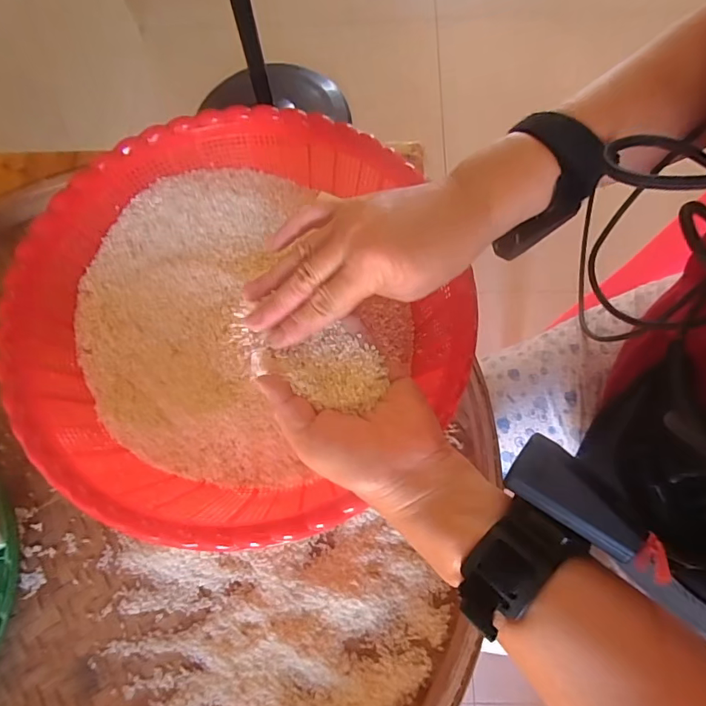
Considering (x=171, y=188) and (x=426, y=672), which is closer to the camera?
(x=426, y=672)

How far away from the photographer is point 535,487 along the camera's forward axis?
24.4 cm

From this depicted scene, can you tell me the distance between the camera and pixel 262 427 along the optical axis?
396mm

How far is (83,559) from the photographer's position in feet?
1.366

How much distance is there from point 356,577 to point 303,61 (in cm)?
147.3

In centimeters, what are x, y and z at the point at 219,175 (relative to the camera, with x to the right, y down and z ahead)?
(-12.5, -16.6, 44.8)

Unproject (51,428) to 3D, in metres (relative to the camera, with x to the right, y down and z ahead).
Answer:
(-0.222, 0.056, 0.346)

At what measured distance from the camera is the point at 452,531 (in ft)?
0.822

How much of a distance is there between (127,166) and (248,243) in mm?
118

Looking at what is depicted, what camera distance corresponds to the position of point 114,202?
0.428m

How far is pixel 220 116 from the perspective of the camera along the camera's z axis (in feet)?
1.365

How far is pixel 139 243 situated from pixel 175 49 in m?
1.422

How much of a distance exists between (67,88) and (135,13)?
30.3cm

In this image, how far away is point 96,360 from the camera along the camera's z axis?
0.413 m

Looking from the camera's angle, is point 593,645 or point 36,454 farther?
point 36,454

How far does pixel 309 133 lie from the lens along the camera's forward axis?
42.8cm

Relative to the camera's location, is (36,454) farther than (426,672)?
No

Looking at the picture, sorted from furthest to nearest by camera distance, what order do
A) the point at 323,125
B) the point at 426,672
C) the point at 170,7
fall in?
the point at 170,7
the point at 323,125
the point at 426,672

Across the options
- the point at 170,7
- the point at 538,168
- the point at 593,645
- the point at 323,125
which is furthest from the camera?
the point at 170,7

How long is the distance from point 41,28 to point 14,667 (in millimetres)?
1529

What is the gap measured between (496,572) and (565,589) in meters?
0.034

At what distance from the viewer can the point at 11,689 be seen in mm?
389

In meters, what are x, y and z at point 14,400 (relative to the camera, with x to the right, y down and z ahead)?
(-0.243, 0.035, 0.340)
